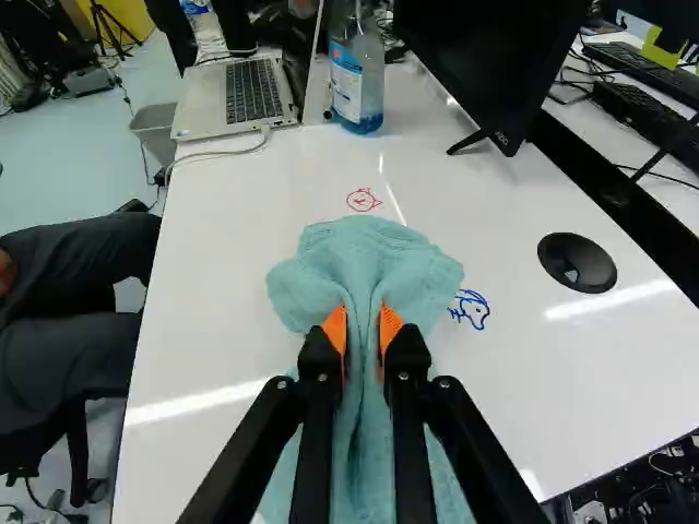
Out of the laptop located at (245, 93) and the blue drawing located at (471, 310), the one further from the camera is the laptop.
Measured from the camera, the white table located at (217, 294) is 29.5cm away.
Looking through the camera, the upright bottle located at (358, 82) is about 39.6cm away.
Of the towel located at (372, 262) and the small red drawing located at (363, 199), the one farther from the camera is the small red drawing.
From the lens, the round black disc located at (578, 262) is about 31.2cm away.
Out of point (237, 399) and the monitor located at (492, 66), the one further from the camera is the monitor located at (492, 66).
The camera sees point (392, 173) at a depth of 40.9cm.
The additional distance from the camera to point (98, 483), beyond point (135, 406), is 55.6cm.
